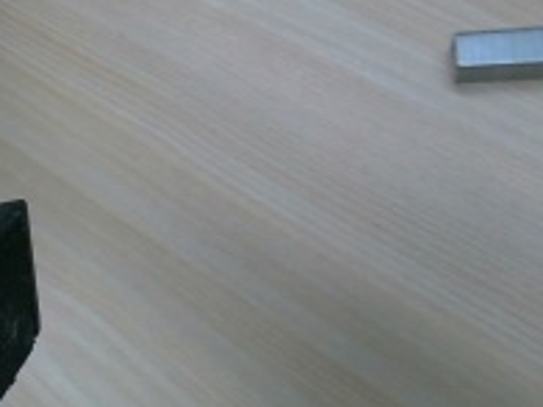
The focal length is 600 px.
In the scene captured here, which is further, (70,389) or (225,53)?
(225,53)

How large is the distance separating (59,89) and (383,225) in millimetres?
126

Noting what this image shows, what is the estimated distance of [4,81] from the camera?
8.77 inches

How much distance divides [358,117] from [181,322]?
85mm

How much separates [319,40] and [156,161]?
0.227ft

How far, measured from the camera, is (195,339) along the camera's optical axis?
0.180m

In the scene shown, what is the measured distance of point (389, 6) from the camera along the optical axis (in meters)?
0.205

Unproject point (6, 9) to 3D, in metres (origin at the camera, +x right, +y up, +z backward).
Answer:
(-0.105, 0.077, -0.234)

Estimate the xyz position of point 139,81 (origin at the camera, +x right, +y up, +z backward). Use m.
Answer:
(-0.047, 0.043, -0.212)

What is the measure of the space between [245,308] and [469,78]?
0.325 ft

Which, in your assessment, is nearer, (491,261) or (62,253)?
(491,261)

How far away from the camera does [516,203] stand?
0.580 feet

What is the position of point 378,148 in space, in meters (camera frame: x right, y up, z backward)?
(0.033, 0.017, -0.189)

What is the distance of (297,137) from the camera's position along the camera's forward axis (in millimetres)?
195

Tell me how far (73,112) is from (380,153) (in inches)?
4.30

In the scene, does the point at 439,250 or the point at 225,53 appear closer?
the point at 439,250

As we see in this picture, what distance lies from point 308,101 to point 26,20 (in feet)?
0.390

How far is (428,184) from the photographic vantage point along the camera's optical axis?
0.183 metres

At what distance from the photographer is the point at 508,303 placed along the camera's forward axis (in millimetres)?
169

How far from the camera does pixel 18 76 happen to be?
0.223 metres

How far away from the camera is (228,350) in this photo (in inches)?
6.99
